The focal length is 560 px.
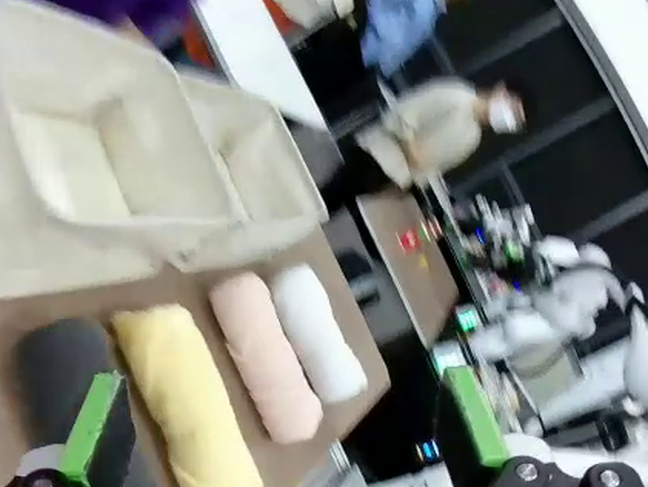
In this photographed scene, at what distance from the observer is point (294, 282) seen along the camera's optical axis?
2.731ft

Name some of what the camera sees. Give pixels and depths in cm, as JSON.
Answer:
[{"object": "grey towel", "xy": [56, 361], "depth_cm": 38.3}]

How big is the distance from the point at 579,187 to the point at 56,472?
13.339 ft

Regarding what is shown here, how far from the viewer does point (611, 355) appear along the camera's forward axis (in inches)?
136.22

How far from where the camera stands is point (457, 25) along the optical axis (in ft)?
12.810

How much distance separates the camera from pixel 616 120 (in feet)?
11.463

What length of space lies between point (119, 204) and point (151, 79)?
0.152m

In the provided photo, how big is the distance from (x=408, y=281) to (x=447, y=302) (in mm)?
487

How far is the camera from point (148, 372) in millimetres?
504

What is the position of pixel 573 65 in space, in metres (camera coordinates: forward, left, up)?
(3.577, -1.795, 1.242)

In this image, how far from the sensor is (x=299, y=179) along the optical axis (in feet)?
2.915

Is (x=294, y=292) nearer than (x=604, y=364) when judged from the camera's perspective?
Yes

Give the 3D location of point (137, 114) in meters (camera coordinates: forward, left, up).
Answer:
(0.624, 0.219, 0.152)

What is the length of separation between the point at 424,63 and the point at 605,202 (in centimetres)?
169.0

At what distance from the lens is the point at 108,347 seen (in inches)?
16.82

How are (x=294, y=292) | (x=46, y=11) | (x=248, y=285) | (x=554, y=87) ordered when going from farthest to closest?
(x=554, y=87), (x=294, y=292), (x=248, y=285), (x=46, y=11)

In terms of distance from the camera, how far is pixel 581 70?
3.559 metres

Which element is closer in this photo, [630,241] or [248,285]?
[248,285]
